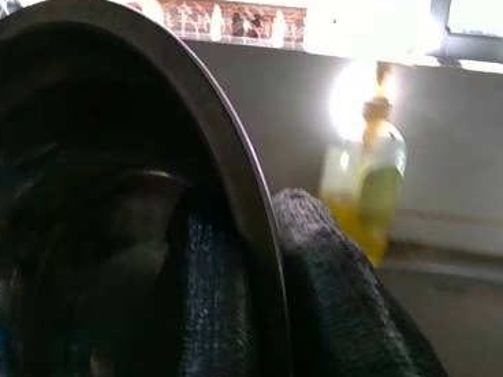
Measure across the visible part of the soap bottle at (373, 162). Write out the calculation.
Physical size ≈ 6.9 cm
Endpoints: (327, 153), (403, 169)
Size in pixels = √((403 − 327)² + (169 − 153)²) = 78 px
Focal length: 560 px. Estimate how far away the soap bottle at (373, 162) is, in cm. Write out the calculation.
Depth = focal length × physical size ÷ size in pixels = 560 × 6.9 ÷ 78 = 49.5 cm
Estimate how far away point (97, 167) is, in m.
0.153
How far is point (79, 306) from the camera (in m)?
0.158
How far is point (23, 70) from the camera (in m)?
0.140
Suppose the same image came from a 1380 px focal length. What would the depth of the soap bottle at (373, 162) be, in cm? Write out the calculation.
Depth = focal length × physical size ÷ size in pixels = 1380 × 6.9 ÷ 78 = 122.1 cm
